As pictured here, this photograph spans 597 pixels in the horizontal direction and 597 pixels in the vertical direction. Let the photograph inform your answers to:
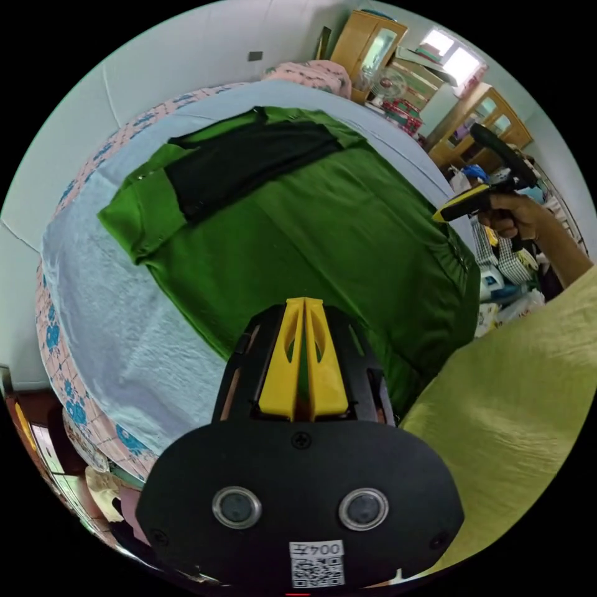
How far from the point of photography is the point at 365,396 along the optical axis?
6.4 cm

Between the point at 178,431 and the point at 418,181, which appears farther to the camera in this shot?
the point at 418,181

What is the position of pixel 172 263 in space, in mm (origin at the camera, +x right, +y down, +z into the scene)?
(-184, -58, 211)

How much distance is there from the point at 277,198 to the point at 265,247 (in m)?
0.096

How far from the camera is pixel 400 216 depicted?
1.041 feet

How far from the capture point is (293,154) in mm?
276

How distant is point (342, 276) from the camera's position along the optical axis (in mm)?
259

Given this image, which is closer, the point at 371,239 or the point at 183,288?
the point at 183,288

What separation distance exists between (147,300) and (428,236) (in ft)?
1.822

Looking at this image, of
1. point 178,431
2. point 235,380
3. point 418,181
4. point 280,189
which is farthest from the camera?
point 418,181

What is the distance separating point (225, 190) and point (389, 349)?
368 millimetres

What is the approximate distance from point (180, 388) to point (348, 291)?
28.1 centimetres

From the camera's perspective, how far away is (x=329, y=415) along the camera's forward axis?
6.1 cm

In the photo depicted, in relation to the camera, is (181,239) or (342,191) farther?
(342,191)

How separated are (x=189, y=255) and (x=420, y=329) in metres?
0.399

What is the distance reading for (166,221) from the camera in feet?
0.682

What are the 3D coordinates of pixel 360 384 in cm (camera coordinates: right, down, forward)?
(2.6, 3.4, 6.8)

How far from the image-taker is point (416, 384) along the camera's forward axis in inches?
10.33

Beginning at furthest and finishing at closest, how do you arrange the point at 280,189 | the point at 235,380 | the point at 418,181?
the point at 418,181, the point at 280,189, the point at 235,380

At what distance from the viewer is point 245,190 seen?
9.80 inches

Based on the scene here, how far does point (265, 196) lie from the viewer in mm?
256

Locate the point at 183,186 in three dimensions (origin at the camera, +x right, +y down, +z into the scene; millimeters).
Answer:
(-203, -204, 224)

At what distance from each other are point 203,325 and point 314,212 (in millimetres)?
243
